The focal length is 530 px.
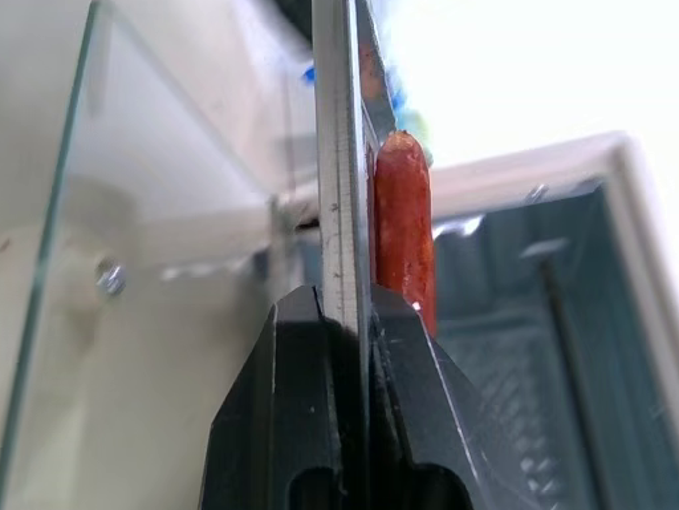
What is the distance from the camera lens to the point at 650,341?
0.201m

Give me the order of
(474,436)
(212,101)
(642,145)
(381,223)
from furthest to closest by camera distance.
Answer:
(212,101) > (642,145) > (381,223) > (474,436)

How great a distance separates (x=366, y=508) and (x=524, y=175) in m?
0.201

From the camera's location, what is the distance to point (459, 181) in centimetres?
24.6

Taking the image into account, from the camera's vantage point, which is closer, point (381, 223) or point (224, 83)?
point (381, 223)

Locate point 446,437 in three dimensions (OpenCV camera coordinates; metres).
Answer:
(0.012, 0.020, 0.059)

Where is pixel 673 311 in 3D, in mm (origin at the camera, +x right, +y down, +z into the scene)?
(118, 20, 194)

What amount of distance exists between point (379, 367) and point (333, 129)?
34mm

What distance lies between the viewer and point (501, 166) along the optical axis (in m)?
0.240

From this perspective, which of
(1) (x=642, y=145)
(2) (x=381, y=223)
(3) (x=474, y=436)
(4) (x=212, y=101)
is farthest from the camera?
(4) (x=212, y=101)

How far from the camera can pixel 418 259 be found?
0.397 feet

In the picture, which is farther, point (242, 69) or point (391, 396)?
point (242, 69)

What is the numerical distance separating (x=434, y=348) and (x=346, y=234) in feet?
0.063

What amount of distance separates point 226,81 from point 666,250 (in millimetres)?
268

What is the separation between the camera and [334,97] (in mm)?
78

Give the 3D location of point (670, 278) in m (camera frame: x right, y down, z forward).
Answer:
(0.118, 0.008, 0.196)

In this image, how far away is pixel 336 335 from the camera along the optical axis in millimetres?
70

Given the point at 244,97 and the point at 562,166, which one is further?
the point at 244,97

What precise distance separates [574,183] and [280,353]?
19.9cm

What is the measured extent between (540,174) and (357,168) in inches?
7.22

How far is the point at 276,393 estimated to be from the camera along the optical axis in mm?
61

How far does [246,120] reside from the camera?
0.363m

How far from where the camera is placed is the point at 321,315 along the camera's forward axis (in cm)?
7.4
